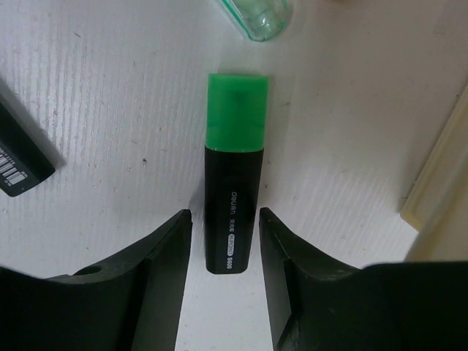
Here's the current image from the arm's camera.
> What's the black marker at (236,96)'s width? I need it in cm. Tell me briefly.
The black marker at (236,96) measures 2.5 centimeters across.
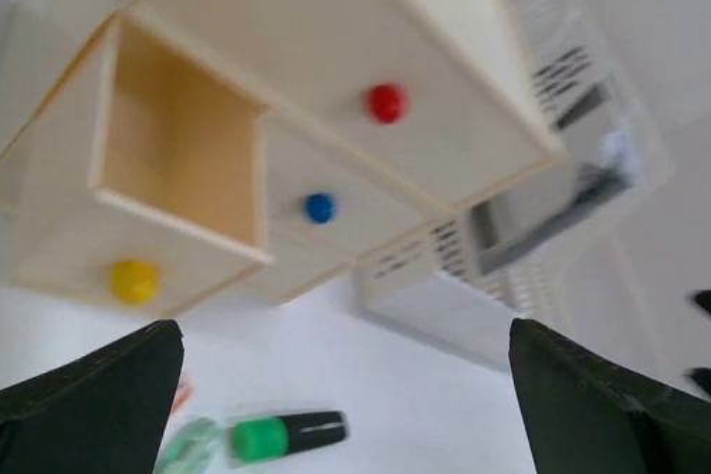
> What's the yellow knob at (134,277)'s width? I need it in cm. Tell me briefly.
The yellow knob at (134,277) measures 1.8 centimeters across.
